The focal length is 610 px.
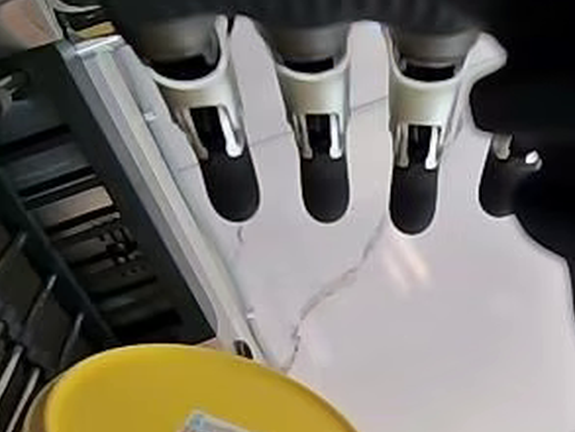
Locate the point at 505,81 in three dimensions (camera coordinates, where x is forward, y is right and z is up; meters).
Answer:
(0.063, 0.022, 0.014)

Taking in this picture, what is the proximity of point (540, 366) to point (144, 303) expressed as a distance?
503mm

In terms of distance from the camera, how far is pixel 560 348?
2.353ft

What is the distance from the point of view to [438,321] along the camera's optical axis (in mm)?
687

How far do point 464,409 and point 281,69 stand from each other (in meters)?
0.687

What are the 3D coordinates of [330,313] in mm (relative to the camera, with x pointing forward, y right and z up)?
(672, 44, -106)

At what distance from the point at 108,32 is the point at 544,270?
0.492 metres

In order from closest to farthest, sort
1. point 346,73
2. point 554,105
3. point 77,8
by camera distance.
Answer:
point 554,105 → point 346,73 → point 77,8

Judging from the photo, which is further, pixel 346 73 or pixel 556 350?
pixel 556 350

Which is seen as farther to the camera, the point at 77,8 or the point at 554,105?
the point at 77,8

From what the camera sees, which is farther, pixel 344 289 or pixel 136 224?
pixel 344 289

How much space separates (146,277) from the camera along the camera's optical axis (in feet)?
1.571

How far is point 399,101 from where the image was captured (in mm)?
154

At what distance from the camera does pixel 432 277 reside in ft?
2.186

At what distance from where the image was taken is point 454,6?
74 millimetres

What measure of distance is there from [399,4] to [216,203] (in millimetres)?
112

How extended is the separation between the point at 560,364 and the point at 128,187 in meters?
0.569

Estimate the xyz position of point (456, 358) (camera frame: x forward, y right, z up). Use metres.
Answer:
(0.708, 0.200, -0.170)

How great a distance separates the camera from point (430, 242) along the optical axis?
65.1 centimetres

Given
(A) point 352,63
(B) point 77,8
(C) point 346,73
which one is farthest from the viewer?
(A) point 352,63

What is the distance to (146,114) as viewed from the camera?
1.891 feet

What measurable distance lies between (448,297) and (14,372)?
0.450m

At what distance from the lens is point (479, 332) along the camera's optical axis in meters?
0.698
